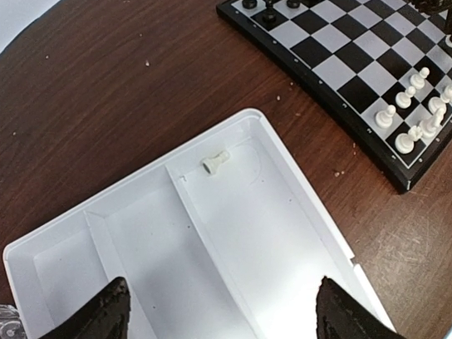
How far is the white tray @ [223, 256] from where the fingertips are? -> 12.2 cm.
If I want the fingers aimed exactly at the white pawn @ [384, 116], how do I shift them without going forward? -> 13.8 cm to the right, then 2.6 cm up.
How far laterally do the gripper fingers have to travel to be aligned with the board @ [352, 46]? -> 13.3 cm to the right.
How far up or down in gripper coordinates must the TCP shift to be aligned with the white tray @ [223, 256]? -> 7.7 cm down.
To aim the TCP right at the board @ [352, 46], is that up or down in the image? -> Up.
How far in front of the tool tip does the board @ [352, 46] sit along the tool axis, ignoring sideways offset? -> 21.4 cm.
